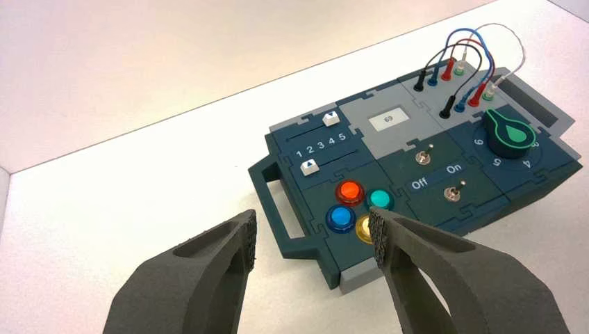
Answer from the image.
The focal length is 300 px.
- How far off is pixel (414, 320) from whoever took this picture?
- 103 millimetres
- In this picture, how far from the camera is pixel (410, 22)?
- 607 millimetres
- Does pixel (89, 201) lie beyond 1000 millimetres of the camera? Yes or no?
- no
